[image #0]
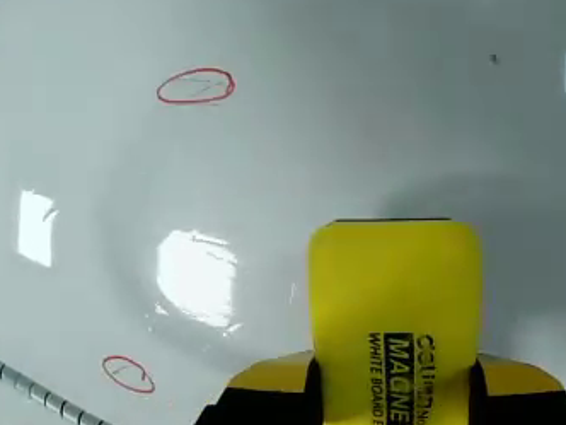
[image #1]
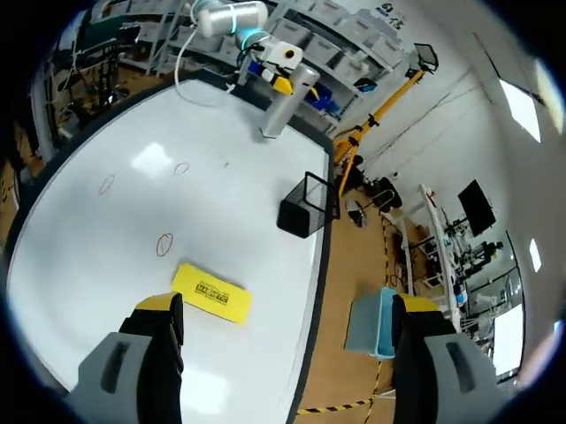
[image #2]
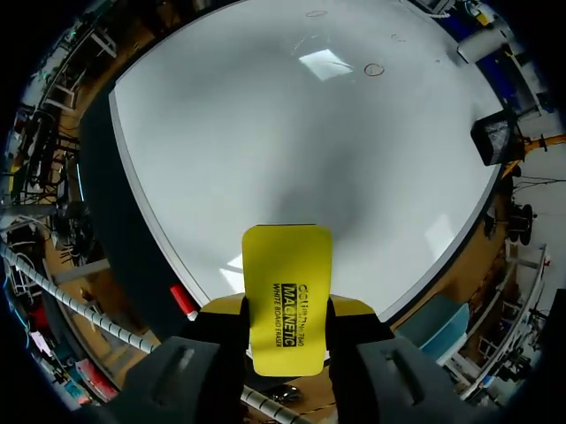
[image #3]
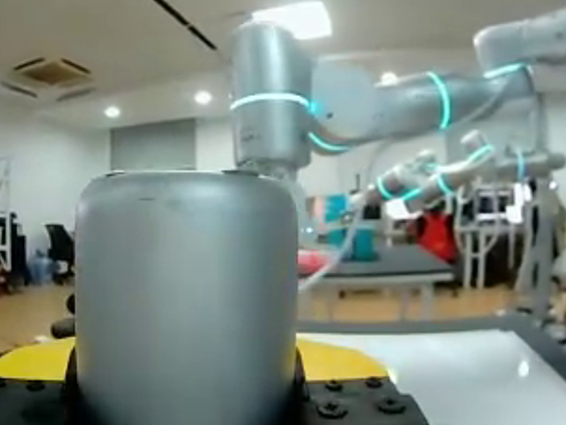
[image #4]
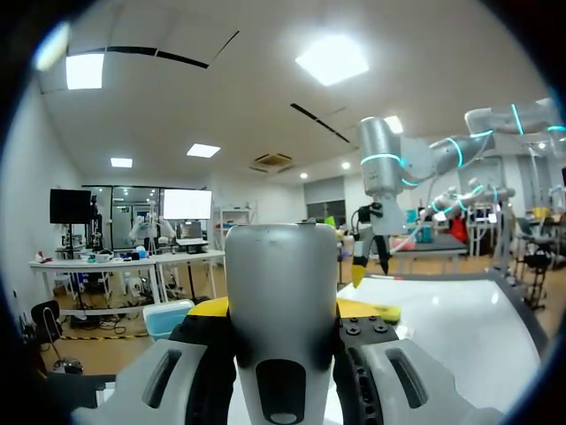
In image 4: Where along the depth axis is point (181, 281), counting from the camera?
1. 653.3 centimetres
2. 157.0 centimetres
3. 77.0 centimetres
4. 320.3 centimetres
4.
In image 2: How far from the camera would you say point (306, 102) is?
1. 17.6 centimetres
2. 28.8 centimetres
1.
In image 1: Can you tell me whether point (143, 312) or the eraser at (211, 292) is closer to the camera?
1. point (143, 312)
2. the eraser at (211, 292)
1.
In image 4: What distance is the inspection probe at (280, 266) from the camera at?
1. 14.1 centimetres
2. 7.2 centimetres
2.
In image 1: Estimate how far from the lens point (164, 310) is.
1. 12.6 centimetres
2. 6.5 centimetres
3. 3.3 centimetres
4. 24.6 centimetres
2.
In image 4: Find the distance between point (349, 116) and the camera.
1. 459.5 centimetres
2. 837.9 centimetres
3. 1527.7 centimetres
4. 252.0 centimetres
4.
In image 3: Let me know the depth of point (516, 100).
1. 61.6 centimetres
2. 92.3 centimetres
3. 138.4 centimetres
1.
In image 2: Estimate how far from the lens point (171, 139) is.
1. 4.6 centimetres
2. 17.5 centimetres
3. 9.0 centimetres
2.
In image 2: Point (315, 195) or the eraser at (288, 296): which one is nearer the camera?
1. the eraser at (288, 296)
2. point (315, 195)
1.
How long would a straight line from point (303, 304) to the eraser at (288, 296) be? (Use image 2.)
1.0 centimetres
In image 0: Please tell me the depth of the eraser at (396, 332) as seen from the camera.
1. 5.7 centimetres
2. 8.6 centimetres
2.
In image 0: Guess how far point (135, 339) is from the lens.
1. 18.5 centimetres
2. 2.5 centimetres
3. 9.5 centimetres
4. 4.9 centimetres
1.
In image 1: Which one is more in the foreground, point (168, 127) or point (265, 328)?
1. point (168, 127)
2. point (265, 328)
2.
